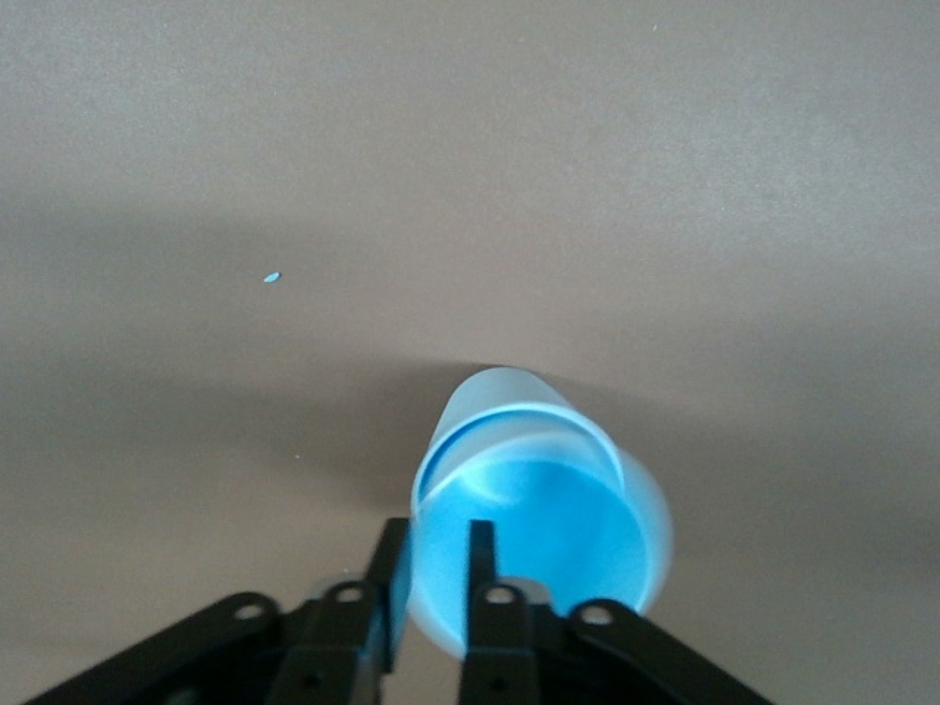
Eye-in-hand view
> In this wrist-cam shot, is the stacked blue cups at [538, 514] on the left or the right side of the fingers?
Right
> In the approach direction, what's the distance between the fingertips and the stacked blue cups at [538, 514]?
6.1 cm
